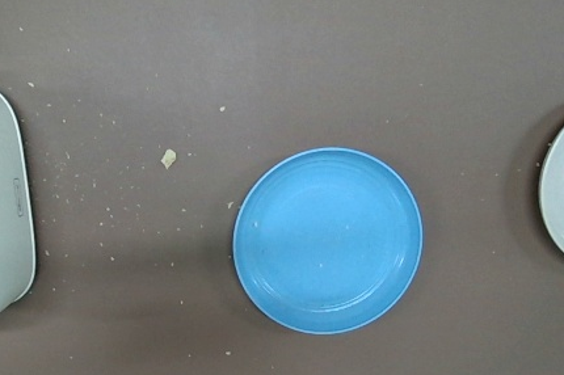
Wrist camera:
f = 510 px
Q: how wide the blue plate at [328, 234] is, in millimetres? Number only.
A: 198
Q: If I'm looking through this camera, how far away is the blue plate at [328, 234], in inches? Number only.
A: 21.5
